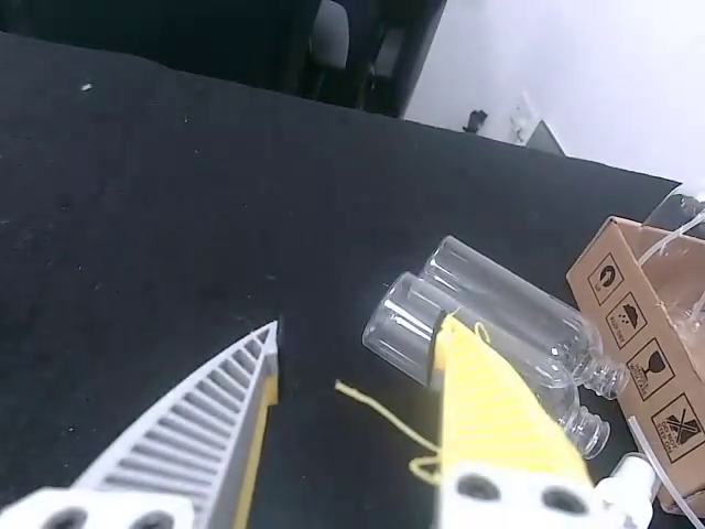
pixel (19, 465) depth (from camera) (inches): 7.1
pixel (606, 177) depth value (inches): 17.8
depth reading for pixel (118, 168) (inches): 12.1
